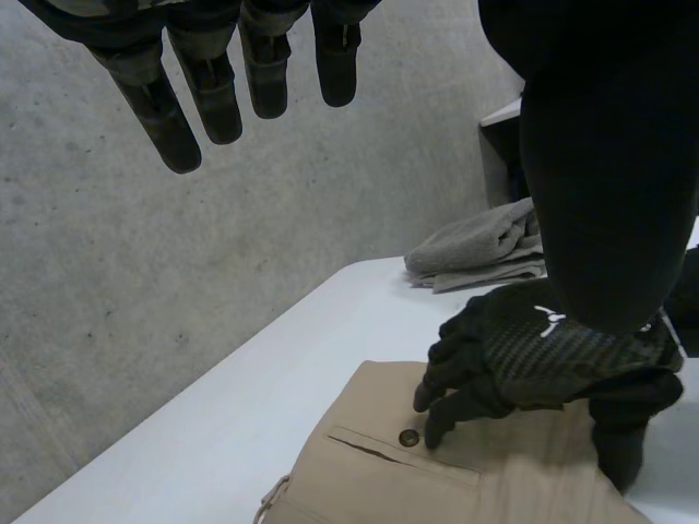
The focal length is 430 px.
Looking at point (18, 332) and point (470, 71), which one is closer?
point (18, 332)

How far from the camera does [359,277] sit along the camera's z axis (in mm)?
889

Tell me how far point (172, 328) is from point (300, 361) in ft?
0.756

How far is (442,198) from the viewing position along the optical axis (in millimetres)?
1416

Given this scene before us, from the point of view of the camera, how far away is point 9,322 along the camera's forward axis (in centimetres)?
53.4

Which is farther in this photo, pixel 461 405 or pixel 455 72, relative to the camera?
pixel 455 72

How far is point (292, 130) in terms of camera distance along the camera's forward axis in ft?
3.051

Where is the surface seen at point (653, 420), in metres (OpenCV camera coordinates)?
(0.230, 0.118, 0.322)

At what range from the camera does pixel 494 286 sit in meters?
0.615

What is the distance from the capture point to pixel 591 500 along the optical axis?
256mm

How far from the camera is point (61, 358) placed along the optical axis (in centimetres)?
57.2

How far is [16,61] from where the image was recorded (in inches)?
22.20

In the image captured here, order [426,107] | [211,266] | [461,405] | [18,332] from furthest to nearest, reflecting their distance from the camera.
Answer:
[426,107] > [211,266] > [18,332] > [461,405]

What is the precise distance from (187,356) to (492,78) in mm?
1728

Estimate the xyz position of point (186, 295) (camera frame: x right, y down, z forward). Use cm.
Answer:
(-27.5, 5.0, 71.5)

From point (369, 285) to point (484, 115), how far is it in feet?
4.067

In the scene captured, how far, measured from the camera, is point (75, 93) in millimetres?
614

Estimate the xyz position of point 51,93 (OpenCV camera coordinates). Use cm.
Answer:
(-41.6, -24.0, 59.1)

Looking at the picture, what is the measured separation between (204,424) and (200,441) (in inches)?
1.54

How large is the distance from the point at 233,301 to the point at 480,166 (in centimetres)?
122.0

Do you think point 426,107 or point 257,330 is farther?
point 426,107

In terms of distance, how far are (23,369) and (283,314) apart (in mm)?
424

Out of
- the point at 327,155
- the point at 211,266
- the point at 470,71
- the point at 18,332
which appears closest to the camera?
the point at 18,332
